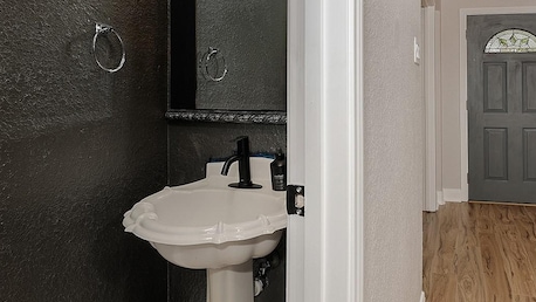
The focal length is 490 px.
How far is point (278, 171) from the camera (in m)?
1.760
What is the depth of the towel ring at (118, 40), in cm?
175.0
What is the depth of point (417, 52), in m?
1.953
